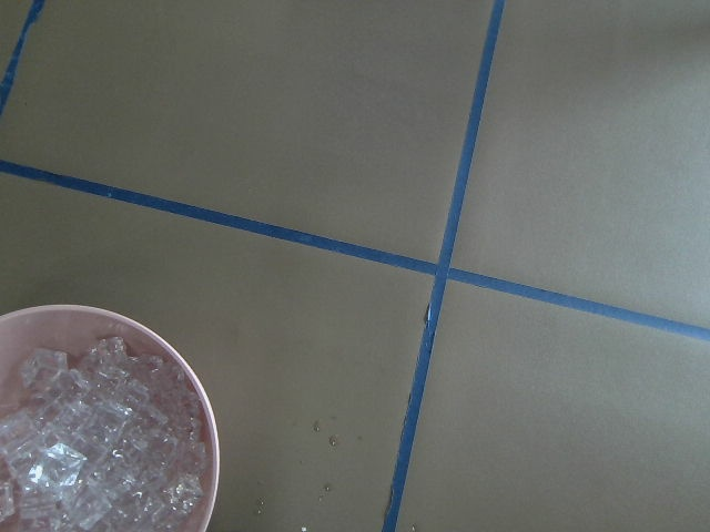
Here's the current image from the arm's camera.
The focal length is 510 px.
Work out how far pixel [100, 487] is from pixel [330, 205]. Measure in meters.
Approximately 0.276 m.

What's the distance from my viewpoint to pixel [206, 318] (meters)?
Close to 0.425 m.

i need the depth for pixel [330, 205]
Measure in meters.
Depth: 0.448 m.

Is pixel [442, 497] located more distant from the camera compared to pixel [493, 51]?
No

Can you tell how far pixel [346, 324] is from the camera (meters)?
It's roughly 0.434 m from the lens.

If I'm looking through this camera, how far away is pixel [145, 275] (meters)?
Roughly 0.426 m.

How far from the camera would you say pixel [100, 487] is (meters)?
Looks like 0.359 m.

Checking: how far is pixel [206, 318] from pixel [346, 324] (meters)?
They're about 0.116 m apart.

